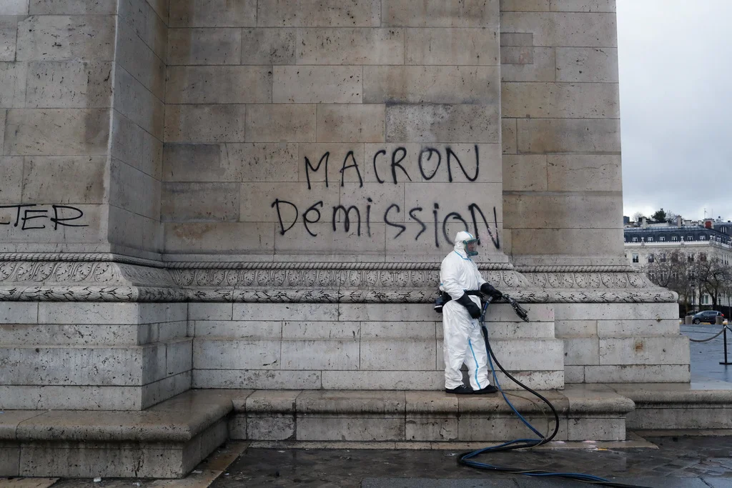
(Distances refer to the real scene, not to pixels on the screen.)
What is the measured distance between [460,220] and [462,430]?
10.6 ft

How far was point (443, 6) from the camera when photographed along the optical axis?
1009 cm

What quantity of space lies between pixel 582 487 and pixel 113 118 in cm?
708

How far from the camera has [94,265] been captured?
310 inches

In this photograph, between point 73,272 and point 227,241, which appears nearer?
point 73,272

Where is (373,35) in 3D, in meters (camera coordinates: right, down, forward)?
(0.12, -3.34, 10.02)

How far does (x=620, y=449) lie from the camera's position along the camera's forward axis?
7926 millimetres

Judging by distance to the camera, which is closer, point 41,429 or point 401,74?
point 41,429

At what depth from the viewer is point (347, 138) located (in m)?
9.87

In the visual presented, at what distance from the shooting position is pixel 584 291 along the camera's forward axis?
33.6ft

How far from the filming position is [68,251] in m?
8.00

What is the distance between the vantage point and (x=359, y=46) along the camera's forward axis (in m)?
10.0

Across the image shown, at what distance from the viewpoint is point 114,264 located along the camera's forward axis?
7902 millimetres

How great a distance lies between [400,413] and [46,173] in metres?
5.57

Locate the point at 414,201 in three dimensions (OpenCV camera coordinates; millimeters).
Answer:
(767, -672, 9812)

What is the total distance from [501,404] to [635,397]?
2.25m

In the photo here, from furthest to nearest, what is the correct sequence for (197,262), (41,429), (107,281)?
1. (197,262)
2. (107,281)
3. (41,429)

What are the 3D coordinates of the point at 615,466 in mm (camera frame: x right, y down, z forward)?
(2833, 2528, 7121)

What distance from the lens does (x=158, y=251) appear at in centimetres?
966

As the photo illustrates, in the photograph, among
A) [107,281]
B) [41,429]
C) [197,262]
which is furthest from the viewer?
[197,262]

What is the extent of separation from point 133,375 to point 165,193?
136 inches

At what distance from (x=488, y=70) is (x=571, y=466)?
601 cm
